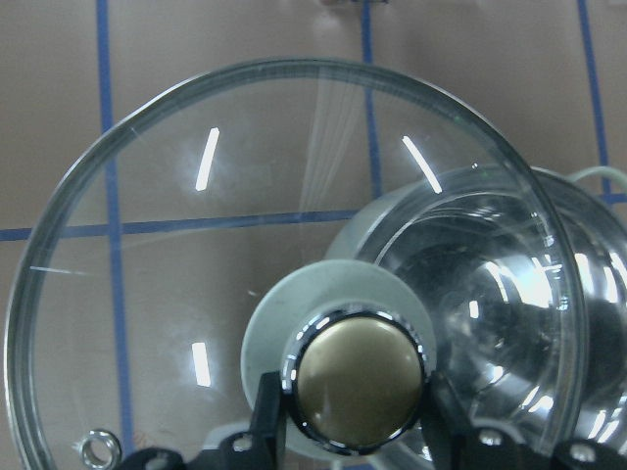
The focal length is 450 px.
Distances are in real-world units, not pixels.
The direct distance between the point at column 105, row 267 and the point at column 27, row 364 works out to 8.8 inches.
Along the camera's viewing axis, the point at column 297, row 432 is 5.8 inches out.
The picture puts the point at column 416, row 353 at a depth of 5.4 inches.
